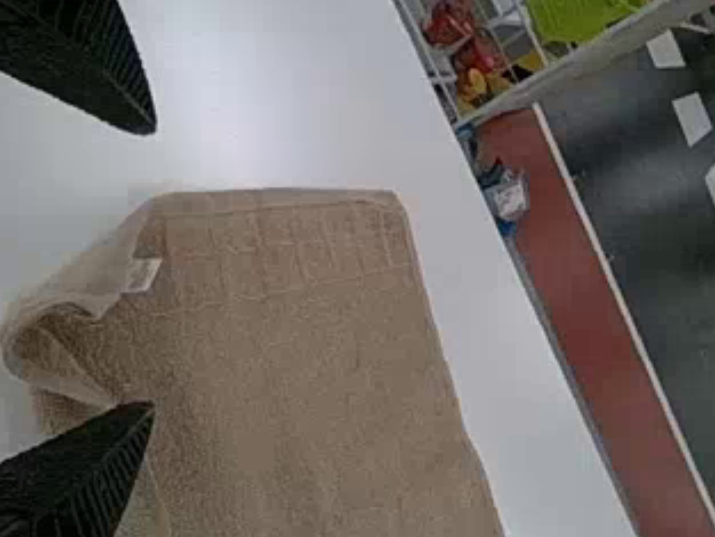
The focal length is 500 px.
What's the depth of the surface at [485, 501] in this frame in inches? 15.5
Estimate the camera's range to the small white fabric label @ [140, 277]. I need it in inches. 10.6
What depth does the camera see the surface at [510, 483] at in inches? 17.1
